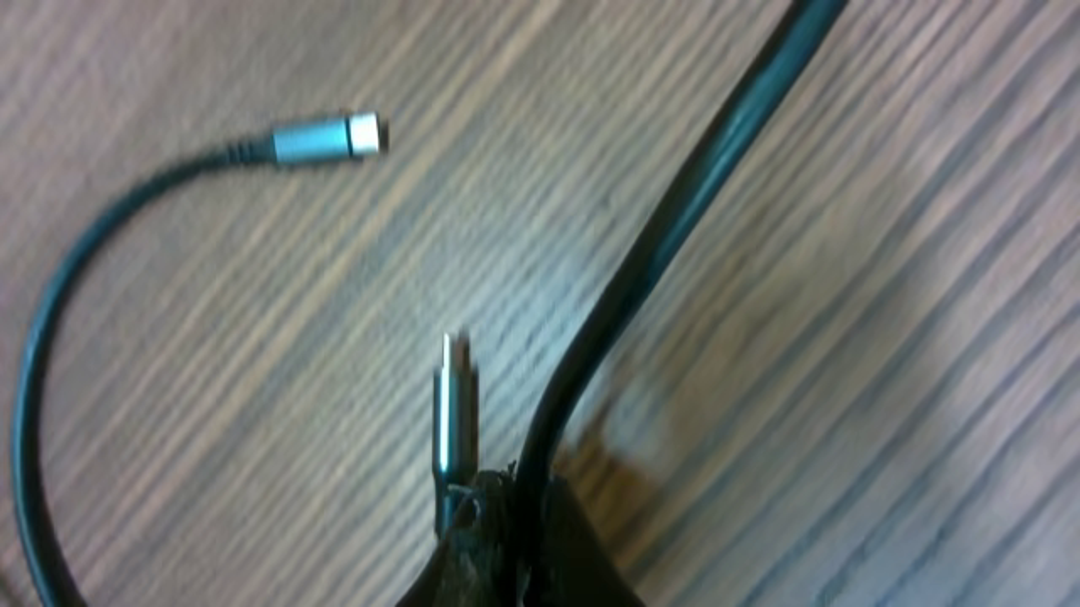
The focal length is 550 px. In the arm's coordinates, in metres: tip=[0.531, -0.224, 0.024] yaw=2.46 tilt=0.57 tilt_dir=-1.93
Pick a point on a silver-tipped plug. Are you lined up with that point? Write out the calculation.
Silver-tipped plug: pixel (456, 412)
Where the gripper would land: (558, 471)
Gap right in the picture ≈ -0.023 m
Gap up in the picture ≈ 0.012 m
Picture right, in the arm's axes = (cos(yaw), sin(yaw)) = (cos(2.46), sin(2.46)) = (-0.777, 0.630)
Picture up, in the arm's axes = (-sin(yaw), cos(yaw)) = (-0.630, -0.777)
Move = gap right × picture right + gap up × picture up = -0.023 × (-0.777, 0.630) + 0.012 × (-0.630, -0.777) = (0.010, -0.024) m
Goal = tip + move = (0.531, -0.224) + (0.010, -0.024) = (0.541, -0.248) m
Length of the move = √(0.010² + (-0.024)²) = 0.026 m
Lined up (within 0.02 m)? 0.026 ≥ 0.02, so no
